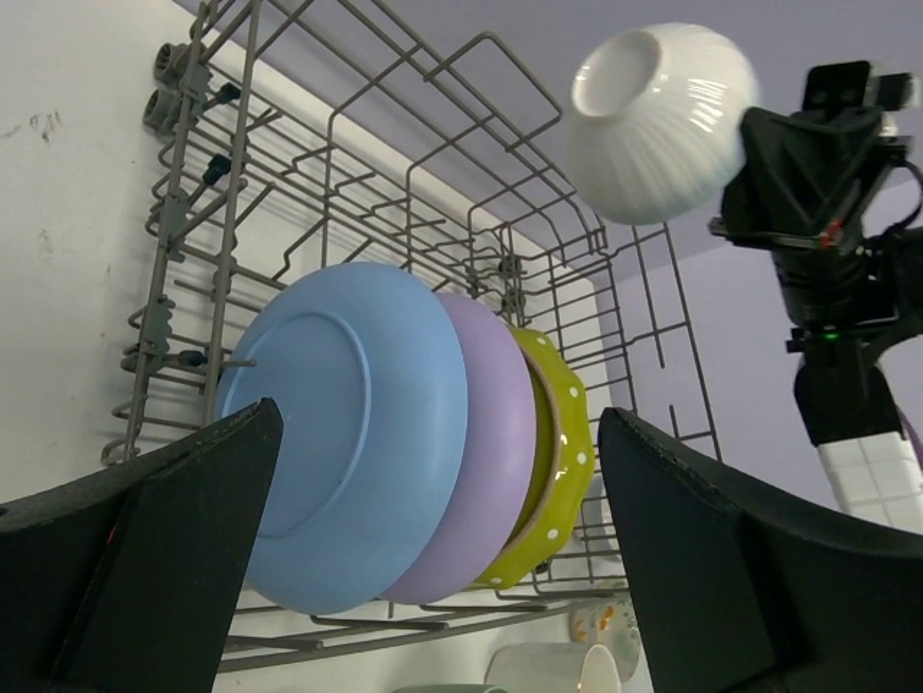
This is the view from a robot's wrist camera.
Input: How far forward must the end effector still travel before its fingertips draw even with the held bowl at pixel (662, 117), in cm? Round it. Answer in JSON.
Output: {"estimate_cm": 20}
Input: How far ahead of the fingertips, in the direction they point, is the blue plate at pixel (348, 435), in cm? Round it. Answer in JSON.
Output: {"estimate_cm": 6}
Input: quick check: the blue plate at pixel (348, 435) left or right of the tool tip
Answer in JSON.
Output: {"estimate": "left"}
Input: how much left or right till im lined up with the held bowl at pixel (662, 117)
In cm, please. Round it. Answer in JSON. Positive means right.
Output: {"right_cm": 11}
